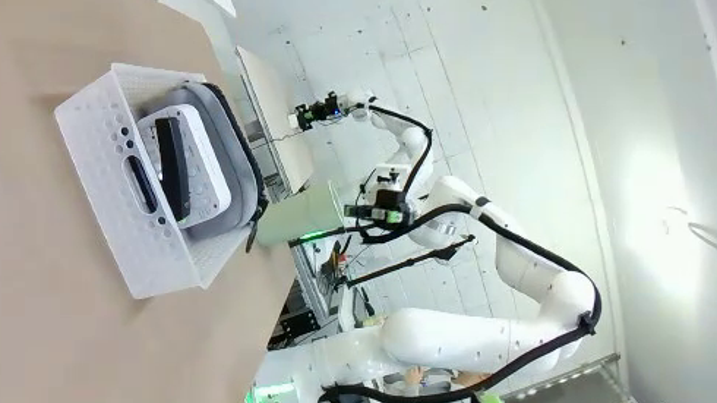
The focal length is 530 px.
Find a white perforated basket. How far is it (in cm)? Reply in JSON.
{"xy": [160, 261], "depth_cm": 45.9}
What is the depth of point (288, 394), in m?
1.037
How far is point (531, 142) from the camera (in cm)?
328.8
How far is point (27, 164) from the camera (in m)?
0.384
